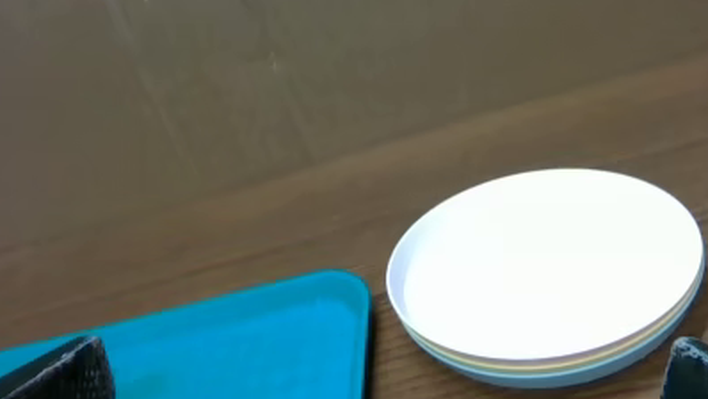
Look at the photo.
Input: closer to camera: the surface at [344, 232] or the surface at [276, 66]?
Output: surface at [344, 232]
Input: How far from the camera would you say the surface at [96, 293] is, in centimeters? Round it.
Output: 57
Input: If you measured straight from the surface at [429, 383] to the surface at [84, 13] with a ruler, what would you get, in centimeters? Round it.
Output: 52
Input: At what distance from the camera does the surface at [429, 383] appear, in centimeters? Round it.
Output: 33
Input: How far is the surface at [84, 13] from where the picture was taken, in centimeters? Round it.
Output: 60
